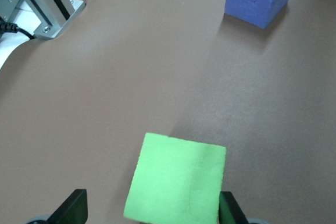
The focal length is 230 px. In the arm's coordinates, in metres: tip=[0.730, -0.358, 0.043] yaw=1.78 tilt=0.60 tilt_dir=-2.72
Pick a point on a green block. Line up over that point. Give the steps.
Green block: at (177, 188)
Going straight down, the gripper lands at: (153, 202)
Offset right in the picture ≈ 0.020 m
Offset up in the picture ≈ 0.006 m
Picture right, in the arm's axes = (cos(yaw), sin(yaw)) = (cos(1.78), sin(1.78)) = (-0.208, 0.978)
Picture up, in the arm's axes = (-sin(yaw), cos(yaw)) = (-0.978, -0.208)
Move = offset right × picture right + offset up × picture up = 0.020 × (-0.208, 0.978) + 0.006 × (-0.978, -0.208) = (-0.010, 0.018) m
Target = tip + move = (0.730, -0.358) + (-0.010, 0.018) = (0.720, -0.340) m
Distance to move = √((-0.010)² + 0.018²) = 0.021 m
Lined up to begin with (within 0.02 m)? 0.021 ≥ 0.02, so no
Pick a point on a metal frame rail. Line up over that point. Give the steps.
Metal frame rail: at (43, 4)
Going straight down, the gripper lands at: (153, 202)
Offset right in the picture ≈ -0.148 m
Offset up in the picture ≈ 0.248 m
Picture right, in the arm's axes = (cos(yaw), sin(yaw)) = (cos(1.78), sin(1.78)) = (-0.208, 0.978)
Picture up, in the arm's axes = (-sin(yaw), cos(yaw)) = (-0.978, -0.208)
Move = offset right × picture right + offset up × picture up = -0.148 × (-0.208, 0.978) + 0.248 × (-0.978, -0.208) = (-0.212, -0.196) m
Target = tip + move = (0.730, -0.358) + (-0.212, -0.196) = (0.518, -0.554) m
Distance to move = √((-0.212)² + (-0.196)²) = 0.289 m
Lined up to begin with (within 0.02 m)? 0.289 ≥ 0.02, so no
